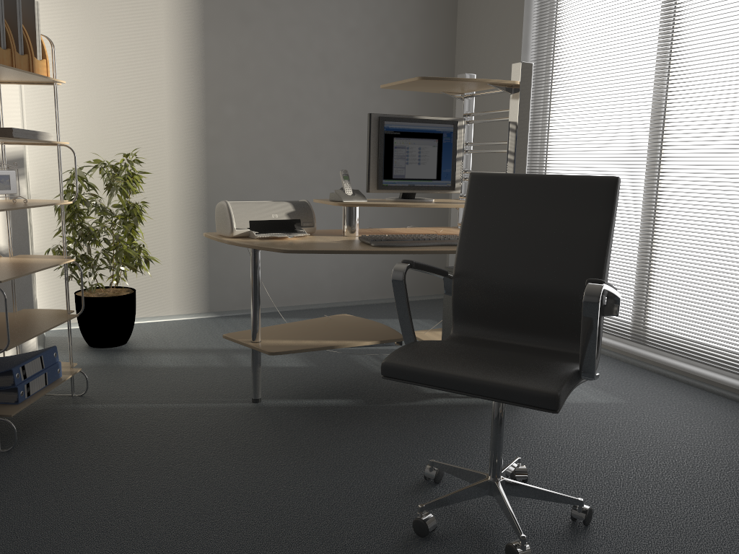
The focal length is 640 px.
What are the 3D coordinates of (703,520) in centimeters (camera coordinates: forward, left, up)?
(198, -104, -76)

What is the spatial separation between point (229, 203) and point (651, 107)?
2.41 meters

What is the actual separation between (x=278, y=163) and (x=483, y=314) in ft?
9.06

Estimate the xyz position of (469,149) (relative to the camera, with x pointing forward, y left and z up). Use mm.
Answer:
(3534, -552, 703)

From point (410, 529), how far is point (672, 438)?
1307 mm

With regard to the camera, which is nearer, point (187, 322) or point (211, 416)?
point (211, 416)

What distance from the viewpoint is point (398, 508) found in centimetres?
202

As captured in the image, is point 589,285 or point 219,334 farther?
point 219,334

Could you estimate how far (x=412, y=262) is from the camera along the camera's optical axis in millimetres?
1881

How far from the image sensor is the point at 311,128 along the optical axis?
4.58 metres

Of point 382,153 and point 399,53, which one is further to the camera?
point 399,53

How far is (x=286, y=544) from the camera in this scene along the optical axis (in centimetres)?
181

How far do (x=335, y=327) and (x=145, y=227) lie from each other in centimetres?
177

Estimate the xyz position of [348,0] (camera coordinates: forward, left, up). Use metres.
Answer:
(4.54, 0.15, 1.96)

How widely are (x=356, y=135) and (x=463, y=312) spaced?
9.40 ft

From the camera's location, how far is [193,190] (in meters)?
4.28

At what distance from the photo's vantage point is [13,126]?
303 centimetres

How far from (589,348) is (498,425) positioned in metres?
0.42

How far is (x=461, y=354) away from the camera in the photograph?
1781mm

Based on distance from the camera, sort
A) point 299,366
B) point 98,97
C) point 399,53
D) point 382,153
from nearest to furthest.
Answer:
point 382,153 → point 299,366 → point 98,97 → point 399,53

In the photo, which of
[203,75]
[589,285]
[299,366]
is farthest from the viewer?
[203,75]

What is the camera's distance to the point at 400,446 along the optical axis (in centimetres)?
246

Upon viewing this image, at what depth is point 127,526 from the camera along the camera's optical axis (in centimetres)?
188
